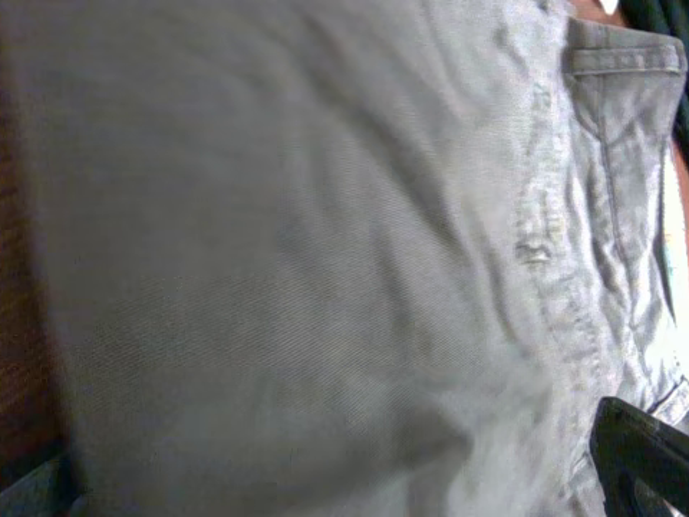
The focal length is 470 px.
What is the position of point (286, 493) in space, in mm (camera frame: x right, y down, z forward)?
(-15, 63, 125)

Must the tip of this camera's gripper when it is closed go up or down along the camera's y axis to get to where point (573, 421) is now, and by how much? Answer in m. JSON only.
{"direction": "down", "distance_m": 0.040}

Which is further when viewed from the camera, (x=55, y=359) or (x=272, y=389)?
(x=272, y=389)

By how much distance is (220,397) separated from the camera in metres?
0.119

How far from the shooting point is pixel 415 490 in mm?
150

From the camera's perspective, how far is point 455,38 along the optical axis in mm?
196

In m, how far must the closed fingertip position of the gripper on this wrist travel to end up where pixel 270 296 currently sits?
0.050

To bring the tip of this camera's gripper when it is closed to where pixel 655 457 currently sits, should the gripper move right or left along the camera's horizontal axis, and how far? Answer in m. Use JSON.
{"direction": "right", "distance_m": 0.046}

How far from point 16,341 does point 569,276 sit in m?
0.213

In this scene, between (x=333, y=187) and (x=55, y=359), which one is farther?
(x=333, y=187)

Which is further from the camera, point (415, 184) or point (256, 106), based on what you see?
point (415, 184)

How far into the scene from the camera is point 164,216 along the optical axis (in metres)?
0.118

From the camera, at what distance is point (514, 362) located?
18.5cm

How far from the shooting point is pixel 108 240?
4.31 inches

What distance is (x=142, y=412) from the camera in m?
0.108

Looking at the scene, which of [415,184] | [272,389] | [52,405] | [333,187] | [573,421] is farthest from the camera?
[573,421]

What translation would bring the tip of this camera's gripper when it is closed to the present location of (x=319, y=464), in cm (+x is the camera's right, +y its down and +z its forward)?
(-1.1, 2.4, 3.6)

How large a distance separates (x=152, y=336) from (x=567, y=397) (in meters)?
0.176

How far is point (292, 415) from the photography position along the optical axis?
0.422 ft

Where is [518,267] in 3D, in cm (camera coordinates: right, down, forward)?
(7.6, 0.4, 19.7)

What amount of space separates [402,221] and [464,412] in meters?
0.072

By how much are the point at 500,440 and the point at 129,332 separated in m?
0.136

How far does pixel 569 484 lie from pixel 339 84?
193 mm

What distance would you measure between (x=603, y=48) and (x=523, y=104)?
7.6cm

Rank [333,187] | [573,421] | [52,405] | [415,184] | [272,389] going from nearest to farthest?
[52,405]
[272,389]
[333,187]
[415,184]
[573,421]

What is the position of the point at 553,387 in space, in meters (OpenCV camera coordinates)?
(0.091, 0.056, 0.197)

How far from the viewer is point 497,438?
0.568 feet
